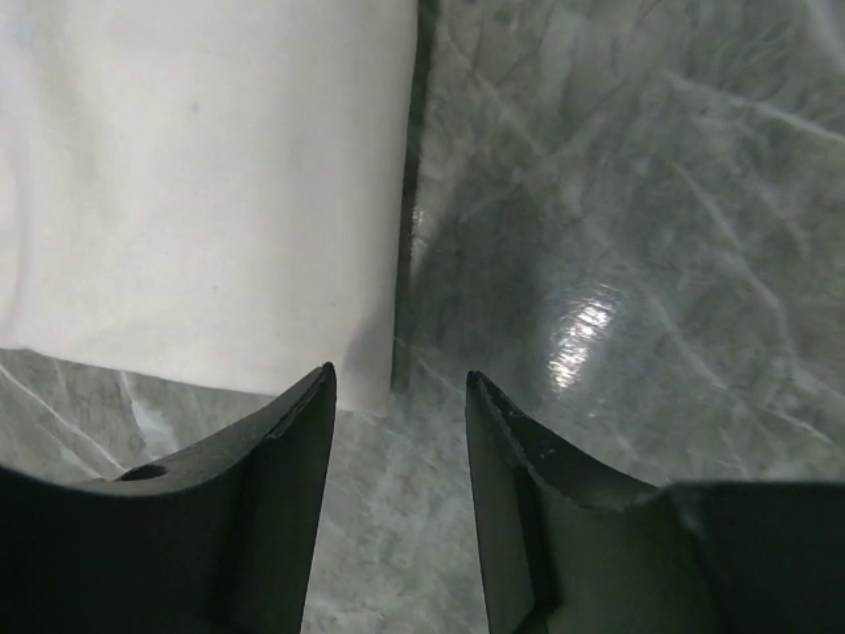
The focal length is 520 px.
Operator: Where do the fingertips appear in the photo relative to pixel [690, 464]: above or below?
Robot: above
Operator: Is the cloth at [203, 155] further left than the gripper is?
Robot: yep
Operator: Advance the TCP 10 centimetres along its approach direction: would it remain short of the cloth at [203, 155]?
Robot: nope
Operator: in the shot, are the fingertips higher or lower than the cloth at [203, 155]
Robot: lower
